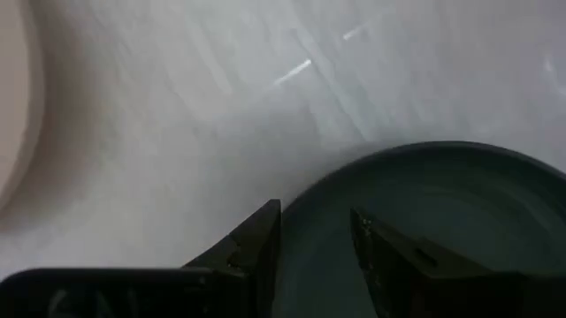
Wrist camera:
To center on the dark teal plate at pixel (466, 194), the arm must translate right.
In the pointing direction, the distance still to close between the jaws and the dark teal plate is 3 cm.
